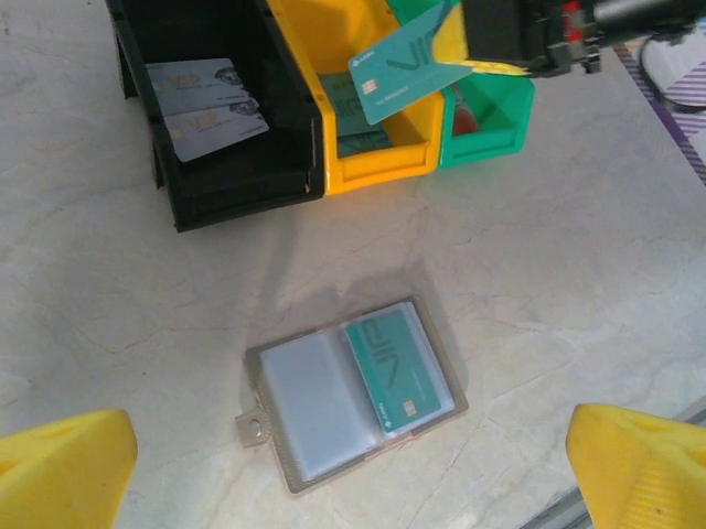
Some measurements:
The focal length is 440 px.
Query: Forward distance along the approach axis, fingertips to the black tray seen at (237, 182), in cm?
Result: Estimated 24 cm.
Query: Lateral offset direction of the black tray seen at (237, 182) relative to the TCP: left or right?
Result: My answer: left.
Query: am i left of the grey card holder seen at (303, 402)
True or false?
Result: False
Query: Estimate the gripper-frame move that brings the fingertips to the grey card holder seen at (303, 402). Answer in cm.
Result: The TCP reaches the grey card holder seen at (303, 402) after a tool-frame translation of 3 cm to the left, 16 cm down and 17 cm forward.
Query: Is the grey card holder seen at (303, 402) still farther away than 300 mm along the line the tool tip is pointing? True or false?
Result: False
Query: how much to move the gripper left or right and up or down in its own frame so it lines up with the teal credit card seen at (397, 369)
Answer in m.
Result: Go 0.04 m to the right and 0.15 m down.
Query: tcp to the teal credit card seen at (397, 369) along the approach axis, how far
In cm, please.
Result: Approx. 20 cm.
